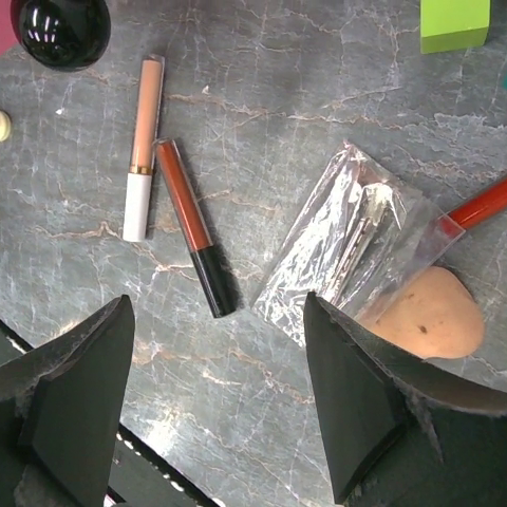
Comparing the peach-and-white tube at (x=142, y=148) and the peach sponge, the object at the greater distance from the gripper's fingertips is the peach-and-white tube.
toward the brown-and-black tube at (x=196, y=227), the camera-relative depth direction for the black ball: farther
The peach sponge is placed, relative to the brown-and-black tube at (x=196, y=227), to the right in this shot.
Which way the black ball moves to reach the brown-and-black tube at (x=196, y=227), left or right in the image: right.
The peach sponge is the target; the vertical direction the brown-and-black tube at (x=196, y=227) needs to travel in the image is down.
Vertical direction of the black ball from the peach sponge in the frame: up
